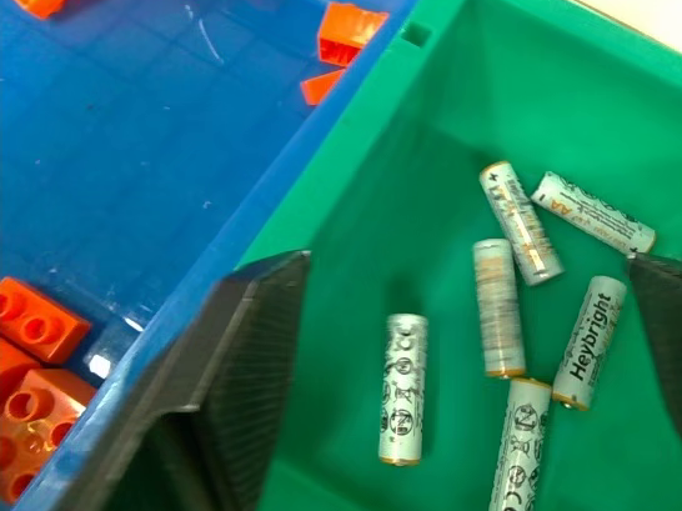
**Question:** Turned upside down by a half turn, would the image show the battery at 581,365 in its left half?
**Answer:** yes

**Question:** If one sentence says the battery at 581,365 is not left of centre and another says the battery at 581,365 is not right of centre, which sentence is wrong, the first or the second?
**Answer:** the second

